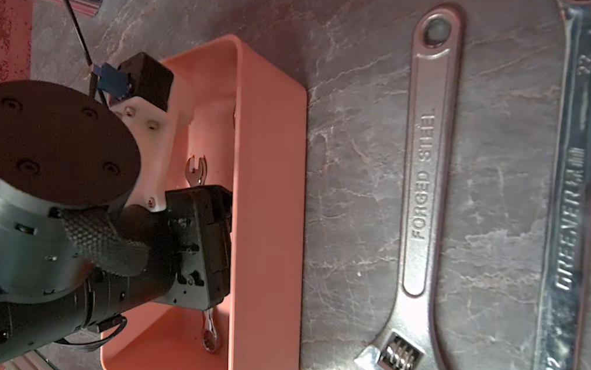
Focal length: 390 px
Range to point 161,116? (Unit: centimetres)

It's roughly 24.4 cm from the lens.

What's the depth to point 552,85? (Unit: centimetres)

Somewhere near 22.4 cm.

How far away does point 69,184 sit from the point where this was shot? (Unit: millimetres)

Maybe 123 mm.

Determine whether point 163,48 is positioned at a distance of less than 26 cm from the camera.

No

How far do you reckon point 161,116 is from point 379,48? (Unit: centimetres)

About 15.1 cm, straight-line.

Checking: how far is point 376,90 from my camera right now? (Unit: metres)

It's about 0.278 m away.

